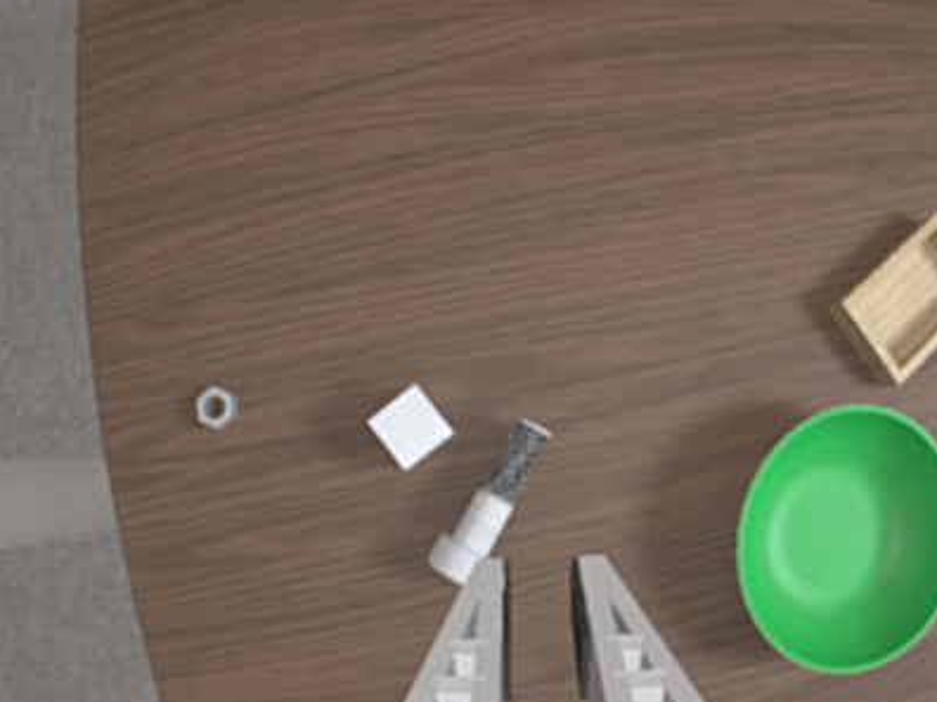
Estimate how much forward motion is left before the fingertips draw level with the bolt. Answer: 8.9 inches
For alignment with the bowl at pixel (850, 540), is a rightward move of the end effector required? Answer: Yep
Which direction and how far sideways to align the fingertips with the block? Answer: 2.0 inches left
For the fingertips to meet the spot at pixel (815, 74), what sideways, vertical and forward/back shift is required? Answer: 7.5 inches right, then 4.5 inches up, then 14.5 inches forward
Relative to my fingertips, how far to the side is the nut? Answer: 6.5 inches left
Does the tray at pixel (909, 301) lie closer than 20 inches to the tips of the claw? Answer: Yep
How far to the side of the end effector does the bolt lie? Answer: 0.5 inches left
